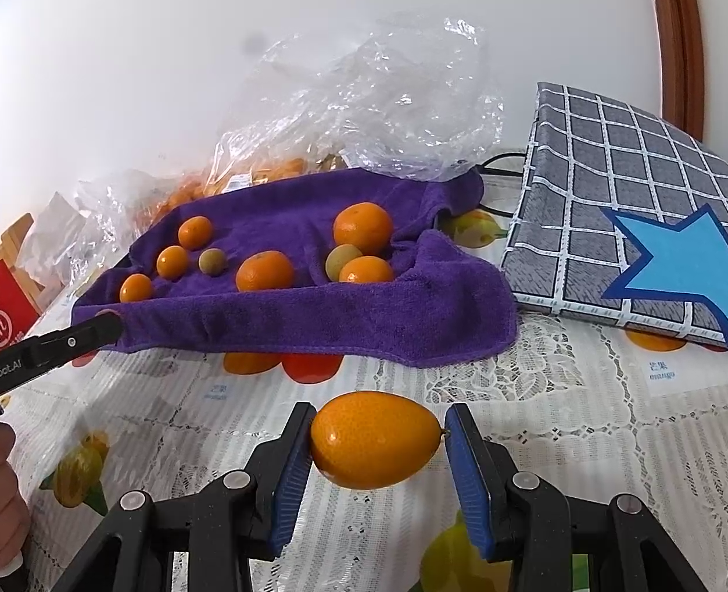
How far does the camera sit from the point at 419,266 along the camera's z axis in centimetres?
17.8

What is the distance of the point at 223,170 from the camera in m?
0.479

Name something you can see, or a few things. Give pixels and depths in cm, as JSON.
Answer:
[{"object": "fruit-print tablecloth", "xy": [607, 449], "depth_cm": 11.6}, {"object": "oval orange kumquat", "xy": [375, 440], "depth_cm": 9.4}, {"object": "purple towel", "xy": [316, 327], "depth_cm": 19.4}, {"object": "blue star", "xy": [665, 228], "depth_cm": 19.1}]

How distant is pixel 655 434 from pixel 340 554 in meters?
0.145

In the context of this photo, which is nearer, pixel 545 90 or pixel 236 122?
pixel 545 90

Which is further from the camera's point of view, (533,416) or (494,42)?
(494,42)

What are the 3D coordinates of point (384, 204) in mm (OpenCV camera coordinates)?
(19, -83, 321)

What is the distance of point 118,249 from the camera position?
0.428 m

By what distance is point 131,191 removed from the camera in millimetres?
437

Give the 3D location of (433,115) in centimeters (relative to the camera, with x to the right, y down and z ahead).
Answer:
(6.7, -18.3, 32.4)

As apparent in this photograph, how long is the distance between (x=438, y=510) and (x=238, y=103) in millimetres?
533

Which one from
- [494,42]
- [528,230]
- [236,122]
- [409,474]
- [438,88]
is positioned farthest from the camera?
[236,122]

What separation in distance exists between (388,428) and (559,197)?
235 millimetres

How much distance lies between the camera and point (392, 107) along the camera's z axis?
0.354 metres

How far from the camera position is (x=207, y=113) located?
1.669 ft

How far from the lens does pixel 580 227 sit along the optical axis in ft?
0.716

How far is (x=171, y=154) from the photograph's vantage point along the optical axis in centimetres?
56.2

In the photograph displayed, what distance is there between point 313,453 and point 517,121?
516 mm
